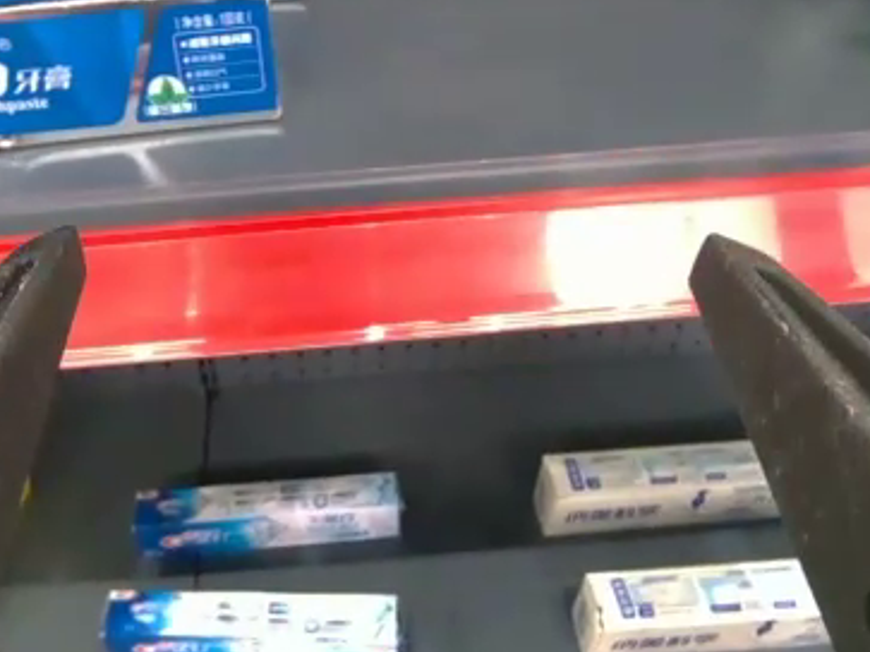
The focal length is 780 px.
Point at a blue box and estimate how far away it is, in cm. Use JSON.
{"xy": [226, 518], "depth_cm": 61.1}
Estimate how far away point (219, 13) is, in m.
0.24
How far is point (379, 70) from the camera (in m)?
0.29
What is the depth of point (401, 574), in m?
0.60
